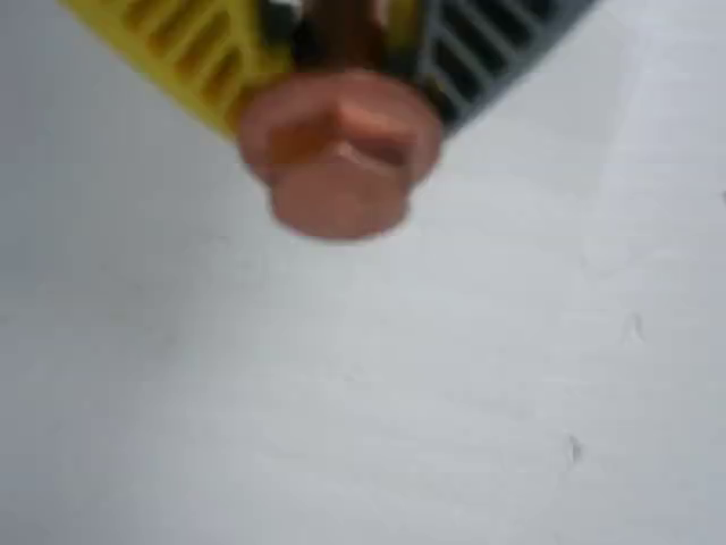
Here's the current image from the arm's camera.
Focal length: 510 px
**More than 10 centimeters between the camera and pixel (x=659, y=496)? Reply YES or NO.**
YES

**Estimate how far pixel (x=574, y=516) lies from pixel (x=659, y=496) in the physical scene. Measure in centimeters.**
3

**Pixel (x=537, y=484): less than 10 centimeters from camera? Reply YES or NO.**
NO

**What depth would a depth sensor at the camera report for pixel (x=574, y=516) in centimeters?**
20

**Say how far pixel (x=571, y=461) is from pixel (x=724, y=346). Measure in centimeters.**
8

